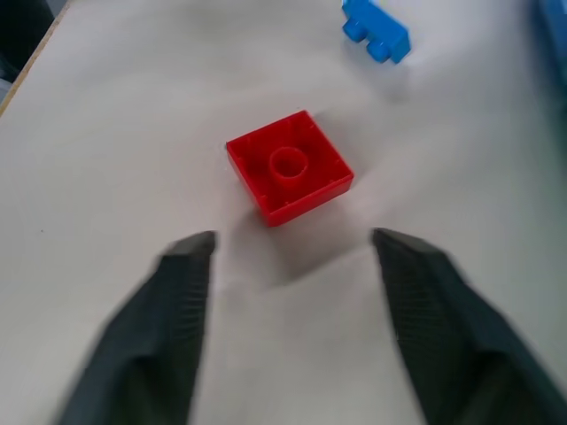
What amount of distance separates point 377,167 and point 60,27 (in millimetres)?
162

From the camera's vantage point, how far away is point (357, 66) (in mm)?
161

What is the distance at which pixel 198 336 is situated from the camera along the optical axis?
0.088 metres

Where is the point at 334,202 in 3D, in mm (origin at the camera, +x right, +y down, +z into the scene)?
(20, -3, 128)

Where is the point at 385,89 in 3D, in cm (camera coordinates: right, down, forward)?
(4.8, -5.5, 15.6)

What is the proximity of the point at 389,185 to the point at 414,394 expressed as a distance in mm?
76

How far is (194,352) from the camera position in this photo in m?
0.081

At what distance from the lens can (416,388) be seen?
0.075m

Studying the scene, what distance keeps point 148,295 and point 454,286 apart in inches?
2.41

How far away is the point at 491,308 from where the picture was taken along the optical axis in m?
0.066

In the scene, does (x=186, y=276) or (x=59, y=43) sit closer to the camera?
(x=186, y=276)

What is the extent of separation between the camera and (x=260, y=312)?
10.7 cm

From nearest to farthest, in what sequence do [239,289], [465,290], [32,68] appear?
[465,290], [239,289], [32,68]

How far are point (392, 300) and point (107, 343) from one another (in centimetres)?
6.7

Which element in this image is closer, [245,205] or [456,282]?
[456,282]

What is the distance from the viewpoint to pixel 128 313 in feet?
0.224

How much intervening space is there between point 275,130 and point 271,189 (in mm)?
20

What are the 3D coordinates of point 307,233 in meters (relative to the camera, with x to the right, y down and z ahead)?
(0.010, 0.008, 0.122)

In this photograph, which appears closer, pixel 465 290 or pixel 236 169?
pixel 465 290

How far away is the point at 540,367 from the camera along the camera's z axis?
0.061m

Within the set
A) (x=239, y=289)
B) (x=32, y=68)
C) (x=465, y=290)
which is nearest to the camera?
(x=465, y=290)

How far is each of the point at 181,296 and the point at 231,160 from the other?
2.39 inches

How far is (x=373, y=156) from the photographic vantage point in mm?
139
